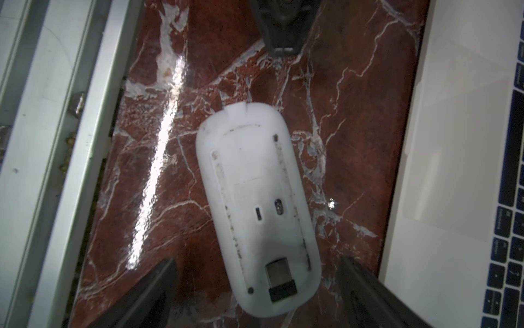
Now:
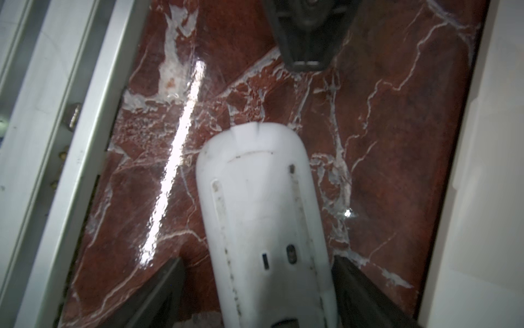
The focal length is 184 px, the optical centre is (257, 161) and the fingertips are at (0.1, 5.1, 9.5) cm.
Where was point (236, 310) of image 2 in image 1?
[237, 254]
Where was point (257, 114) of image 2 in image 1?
[245, 99]
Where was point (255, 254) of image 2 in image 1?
[250, 209]
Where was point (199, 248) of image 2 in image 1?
[200, 215]
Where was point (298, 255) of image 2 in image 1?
[284, 207]
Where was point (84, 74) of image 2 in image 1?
[86, 66]
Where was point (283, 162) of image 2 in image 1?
[269, 132]
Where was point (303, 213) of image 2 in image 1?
[286, 173]
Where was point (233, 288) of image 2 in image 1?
[233, 237]
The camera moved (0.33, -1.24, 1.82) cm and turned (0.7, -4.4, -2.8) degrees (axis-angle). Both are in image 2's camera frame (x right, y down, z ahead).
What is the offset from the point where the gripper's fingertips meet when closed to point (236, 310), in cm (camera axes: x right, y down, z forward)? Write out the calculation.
In image 1: (237, 254)
Lens distortion: small
With the camera's turn undone = (237, 254) rotated by (-0.7, 4.4, 2.8) degrees = (247, 255)
Parallax in y = 255 − 310 = -55 px
Pixels from centre = 255 − 161 = 94 px
Depth = (focal length × move down − pixels from centre × move ahead) / parallax = (184 × (-1.24) − 94 × 1.82) / (-55) = (-228.16 − 171.08) / (-55) = -399.24 / (-55) = 7.3 cm
Right of the camera ≈ -0.8 cm
Down from the camera ≈ 5.5 cm
Offset = (right, down, depth) − fingertips = (-0.8, 5.5, 7.3) − (0.1, 5.1, 9.5) = (-0.9, 0.4, -2.2) cm
Is that point where the fingertips would close? yes
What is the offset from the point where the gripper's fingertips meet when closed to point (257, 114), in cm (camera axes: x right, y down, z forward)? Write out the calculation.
In image 1: (245, 99)
Lens distortion: small, but non-square pixels can throw off triangulation
Depth ≈ 10.7 cm
Right of the camera ≈ 0.0 cm
Down from the camera ≈ -2.5 cm
Offset = (right, down, depth) − fingertips = (0.0, -2.5, 10.7) − (0.1, 5.1, 9.5) = (-0.1, -7.6, 1.2) cm
Is that point where the fingertips would close? no
